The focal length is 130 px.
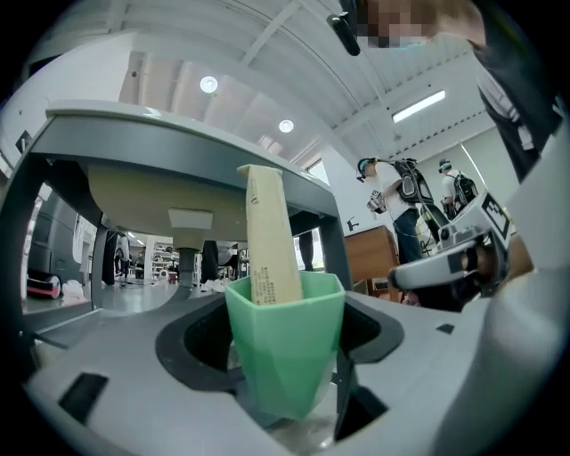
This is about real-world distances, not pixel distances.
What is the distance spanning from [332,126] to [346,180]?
210.2 centimetres

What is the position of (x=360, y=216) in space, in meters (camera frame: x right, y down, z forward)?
(2.131, -0.290, 3.484)

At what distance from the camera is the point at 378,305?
0.069 m

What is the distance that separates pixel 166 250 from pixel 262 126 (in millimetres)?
5850

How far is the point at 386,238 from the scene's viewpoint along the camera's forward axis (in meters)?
0.805

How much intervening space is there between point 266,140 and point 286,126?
1.002m

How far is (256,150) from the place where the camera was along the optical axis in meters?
0.225

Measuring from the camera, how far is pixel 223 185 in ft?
0.580

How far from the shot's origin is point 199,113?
335.7 cm

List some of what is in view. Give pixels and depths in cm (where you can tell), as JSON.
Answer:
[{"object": "tall cream tube", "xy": [270, 242], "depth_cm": 10.3}, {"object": "green cup", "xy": [286, 344]}]

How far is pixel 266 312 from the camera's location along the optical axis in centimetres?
6.5

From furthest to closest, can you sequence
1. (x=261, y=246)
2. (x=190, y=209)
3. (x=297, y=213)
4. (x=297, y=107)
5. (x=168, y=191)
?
(x=297, y=107) → (x=297, y=213) → (x=190, y=209) → (x=168, y=191) → (x=261, y=246)

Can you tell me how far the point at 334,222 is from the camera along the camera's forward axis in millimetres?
365

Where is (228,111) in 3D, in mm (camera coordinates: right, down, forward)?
(-1911, -3943, 3539)

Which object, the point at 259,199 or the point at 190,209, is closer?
the point at 259,199

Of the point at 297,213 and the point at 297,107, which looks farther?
the point at 297,107

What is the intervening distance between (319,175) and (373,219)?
2864 millimetres

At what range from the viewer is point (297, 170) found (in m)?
0.295
